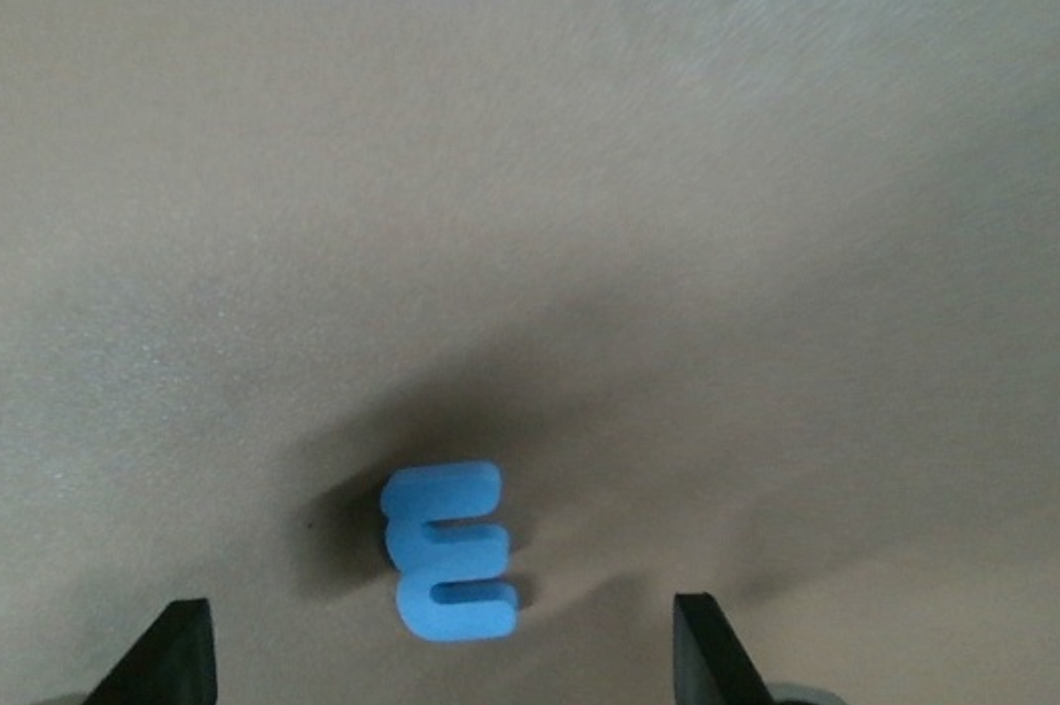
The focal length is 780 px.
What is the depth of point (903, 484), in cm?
15.7
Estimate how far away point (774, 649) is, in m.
0.17
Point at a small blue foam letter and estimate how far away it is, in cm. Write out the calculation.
Location: (454, 601)
Opposite edges: (437, 466), (460, 640)
Size in pixels = sqrt((460 - 437)^2 + (640 - 466)^2) = 176 px
Actual size ≈ 3.7 cm
Depth = focal length * actual size / size in pixels = 780 * 3.7 / 176 = 16.4 cm
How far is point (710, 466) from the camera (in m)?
0.16
